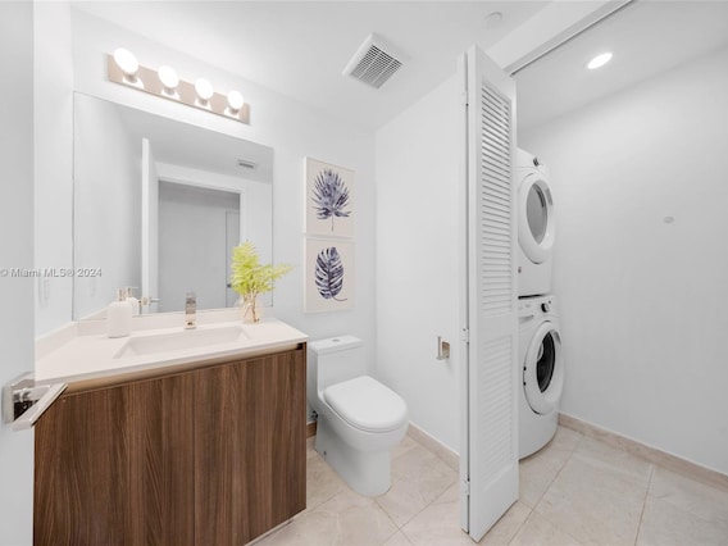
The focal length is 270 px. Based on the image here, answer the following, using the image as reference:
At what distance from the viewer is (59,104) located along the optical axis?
1.06m

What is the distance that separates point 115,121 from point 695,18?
2.86m

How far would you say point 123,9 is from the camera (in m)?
1.18

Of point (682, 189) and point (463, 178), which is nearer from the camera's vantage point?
point (463, 178)

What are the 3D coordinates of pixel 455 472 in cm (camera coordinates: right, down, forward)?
(54, 119, 164)

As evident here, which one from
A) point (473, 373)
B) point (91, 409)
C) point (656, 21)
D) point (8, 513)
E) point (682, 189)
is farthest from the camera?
point (682, 189)

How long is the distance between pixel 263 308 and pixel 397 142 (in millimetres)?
1575

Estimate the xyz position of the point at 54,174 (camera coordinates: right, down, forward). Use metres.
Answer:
(-1.29, -0.41, 1.02)

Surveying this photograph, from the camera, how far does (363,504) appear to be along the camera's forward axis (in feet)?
4.49

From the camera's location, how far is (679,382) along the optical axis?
1.70m

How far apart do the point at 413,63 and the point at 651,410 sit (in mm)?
2558

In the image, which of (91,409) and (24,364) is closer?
(24,364)

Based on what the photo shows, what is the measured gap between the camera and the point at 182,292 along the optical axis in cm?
146

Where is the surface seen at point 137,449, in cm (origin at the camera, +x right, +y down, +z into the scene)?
(-77, 60, 85)

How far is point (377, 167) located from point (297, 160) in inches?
28.3

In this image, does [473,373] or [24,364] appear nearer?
[24,364]

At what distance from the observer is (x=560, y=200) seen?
2.15m

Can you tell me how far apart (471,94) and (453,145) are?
535 mm

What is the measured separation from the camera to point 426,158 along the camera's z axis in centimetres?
186

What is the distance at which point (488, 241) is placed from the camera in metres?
1.24

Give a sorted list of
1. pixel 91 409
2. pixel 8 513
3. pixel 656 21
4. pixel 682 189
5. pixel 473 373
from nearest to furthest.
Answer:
1. pixel 8 513
2. pixel 91 409
3. pixel 473 373
4. pixel 656 21
5. pixel 682 189

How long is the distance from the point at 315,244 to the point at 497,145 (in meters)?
1.21

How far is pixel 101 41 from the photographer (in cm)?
122
